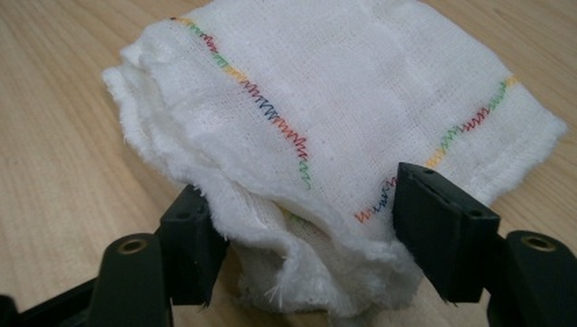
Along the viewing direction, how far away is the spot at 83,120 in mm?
120
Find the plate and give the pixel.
not in this picture
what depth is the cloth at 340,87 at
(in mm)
104
